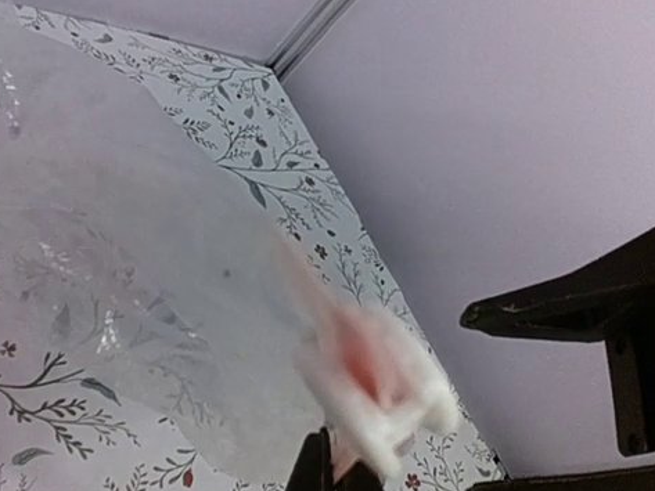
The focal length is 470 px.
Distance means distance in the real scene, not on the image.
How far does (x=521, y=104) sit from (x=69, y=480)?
0.558 m

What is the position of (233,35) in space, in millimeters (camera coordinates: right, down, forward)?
(-134, -295, 612)

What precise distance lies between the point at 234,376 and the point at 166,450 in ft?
0.258

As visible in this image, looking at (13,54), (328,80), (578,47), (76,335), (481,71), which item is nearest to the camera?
(76,335)

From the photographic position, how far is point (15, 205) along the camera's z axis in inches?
10.74

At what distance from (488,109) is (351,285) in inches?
10.60

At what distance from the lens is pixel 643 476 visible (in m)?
0.098

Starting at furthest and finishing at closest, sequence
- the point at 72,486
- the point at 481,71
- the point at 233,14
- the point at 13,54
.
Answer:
1. the point at 233,14
2. the point at 481,71
3. the point at 13,54
4. the point at 72,486

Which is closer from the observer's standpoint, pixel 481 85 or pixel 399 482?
pixel 399 482

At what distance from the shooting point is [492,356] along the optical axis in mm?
559

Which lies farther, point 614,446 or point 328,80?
point 328,80

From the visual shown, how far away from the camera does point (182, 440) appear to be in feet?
0.912

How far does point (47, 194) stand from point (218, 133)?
22.5cm

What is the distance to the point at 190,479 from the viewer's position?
265 mm

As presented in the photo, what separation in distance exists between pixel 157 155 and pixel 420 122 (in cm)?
34.2

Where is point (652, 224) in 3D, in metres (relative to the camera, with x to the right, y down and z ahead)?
(0.354, -0.017, 0.431)

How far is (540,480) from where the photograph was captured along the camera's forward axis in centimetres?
10.9

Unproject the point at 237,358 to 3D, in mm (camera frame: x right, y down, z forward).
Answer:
(-66, 84, 340)

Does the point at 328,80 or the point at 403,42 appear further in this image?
the point at 328,80

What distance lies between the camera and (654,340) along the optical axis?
14.5 cm

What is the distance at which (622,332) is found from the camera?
6.24 inches

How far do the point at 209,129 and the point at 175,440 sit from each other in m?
0.324

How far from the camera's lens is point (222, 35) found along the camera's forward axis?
0.599m
